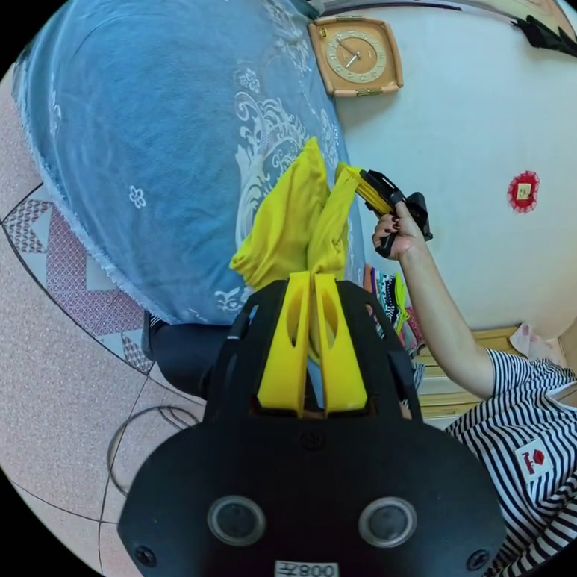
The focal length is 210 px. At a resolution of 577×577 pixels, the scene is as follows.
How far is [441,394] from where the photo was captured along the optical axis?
7.102 ft

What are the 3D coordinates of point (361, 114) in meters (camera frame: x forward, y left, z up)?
(1.165, -0.508, 1.295)

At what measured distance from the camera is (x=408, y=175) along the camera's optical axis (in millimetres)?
1391

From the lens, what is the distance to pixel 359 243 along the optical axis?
64.98 inches

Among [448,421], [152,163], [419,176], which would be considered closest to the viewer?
[152,163]

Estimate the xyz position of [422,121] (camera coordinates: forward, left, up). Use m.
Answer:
(1.032, -0.961, 1.246)

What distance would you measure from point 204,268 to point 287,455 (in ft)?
1.045

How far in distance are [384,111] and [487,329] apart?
132.31 inches

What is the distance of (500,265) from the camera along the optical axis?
5.149ft

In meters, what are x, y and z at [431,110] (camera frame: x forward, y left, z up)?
(0.938, -1.004, 1.307)

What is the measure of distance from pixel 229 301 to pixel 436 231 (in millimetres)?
2021

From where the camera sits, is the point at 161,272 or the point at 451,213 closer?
the point at 161,272

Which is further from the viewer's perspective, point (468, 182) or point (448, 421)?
point (448, 421)

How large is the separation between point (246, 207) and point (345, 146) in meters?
1.472

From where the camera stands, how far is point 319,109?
2.637 ft

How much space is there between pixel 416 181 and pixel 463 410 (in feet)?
9.273

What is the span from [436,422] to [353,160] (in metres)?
3.157

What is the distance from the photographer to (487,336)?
2214 millimetres

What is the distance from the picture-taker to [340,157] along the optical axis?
112.8cm

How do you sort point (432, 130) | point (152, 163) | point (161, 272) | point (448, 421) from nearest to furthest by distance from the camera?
point (152, 163) < point (161, 272) < point (432, 130) < point (448, 421)

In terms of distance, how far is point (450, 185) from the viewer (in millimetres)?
1294

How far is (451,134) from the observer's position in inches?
39.52

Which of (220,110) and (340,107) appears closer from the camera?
(220,110)
